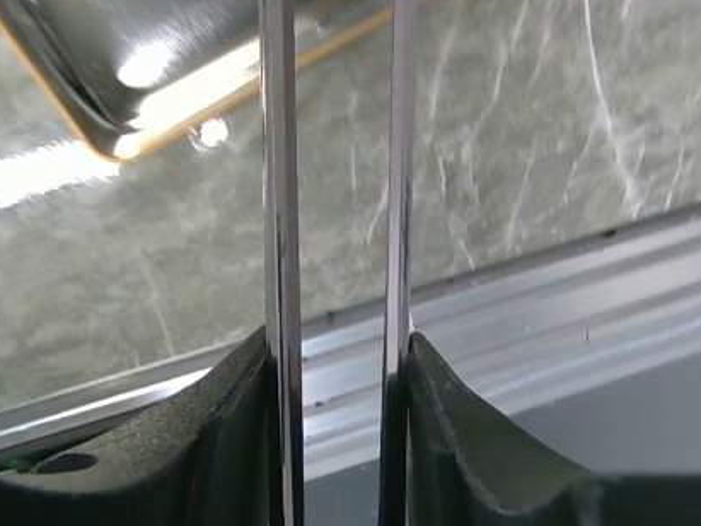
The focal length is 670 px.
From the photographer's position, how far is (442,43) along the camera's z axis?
286mm

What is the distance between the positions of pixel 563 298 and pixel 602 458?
127mm

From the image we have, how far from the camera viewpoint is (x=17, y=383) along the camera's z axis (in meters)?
0.317

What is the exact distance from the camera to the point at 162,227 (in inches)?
11.72

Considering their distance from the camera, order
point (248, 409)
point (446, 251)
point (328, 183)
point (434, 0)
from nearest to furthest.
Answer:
point (248, 409), point (434, 0), point (328, 183), point (446, 251)

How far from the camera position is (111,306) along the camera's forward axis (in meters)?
0.309

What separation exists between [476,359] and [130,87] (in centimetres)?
22.0

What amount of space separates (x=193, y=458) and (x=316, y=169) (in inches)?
9.00

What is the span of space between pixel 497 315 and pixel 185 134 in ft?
0.598

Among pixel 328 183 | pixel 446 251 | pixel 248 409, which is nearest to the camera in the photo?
pixel 248 409

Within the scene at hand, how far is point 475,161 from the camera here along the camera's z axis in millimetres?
313

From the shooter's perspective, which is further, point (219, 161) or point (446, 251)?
point (446, 251)

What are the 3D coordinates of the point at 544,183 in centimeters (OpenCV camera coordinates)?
(9.6, -3.9, 32.5)

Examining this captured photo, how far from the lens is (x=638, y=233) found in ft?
1.145

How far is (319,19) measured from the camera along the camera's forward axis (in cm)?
27.0

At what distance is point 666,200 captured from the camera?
1.127ft

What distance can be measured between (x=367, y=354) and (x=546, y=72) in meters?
0.162

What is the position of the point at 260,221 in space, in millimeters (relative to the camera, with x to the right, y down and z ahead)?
(-41, -19, 305)

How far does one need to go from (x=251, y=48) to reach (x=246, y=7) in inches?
0.62

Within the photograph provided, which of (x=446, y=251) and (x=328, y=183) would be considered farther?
(x=446, y=251)

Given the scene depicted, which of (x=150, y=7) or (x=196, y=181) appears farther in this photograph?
(x=196, y=181)

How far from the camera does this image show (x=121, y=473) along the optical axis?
0.070m

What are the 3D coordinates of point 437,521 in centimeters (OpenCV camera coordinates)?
(1.0, 3.1, 7.9)
